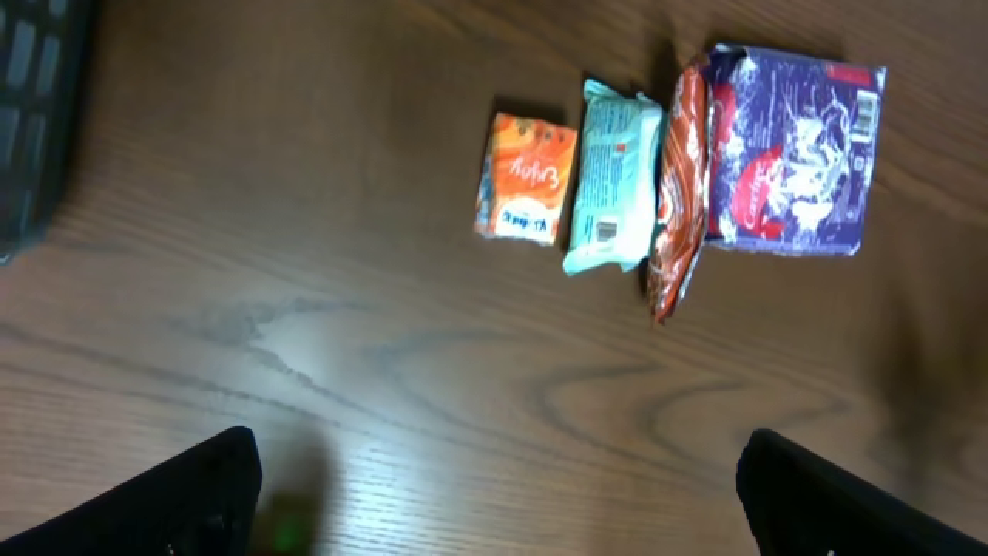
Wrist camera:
The straight-line distance between the gripper tips and the orange packet at 530,145 is 24 cm.
